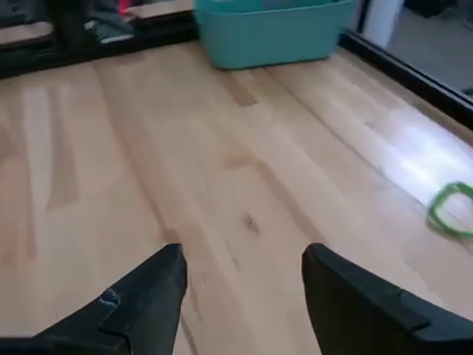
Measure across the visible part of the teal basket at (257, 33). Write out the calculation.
True span ≈ 18.3 cm
Edges: (200, 34), (338, 34)
Span in the image = 338 − 200 = 138 px
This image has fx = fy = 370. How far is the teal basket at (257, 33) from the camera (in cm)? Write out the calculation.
Distance from the camera = focal length × true span / span in the image = 370 × 18.3 / 138 = 49.1 cm
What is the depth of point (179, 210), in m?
0.323
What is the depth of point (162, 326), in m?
0.078
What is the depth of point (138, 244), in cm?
29.8
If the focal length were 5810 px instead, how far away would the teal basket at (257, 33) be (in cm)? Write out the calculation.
Distance from the camera = focal length × true span / span in the image = 5810 × 18.3 / 138 = 770.5 cm
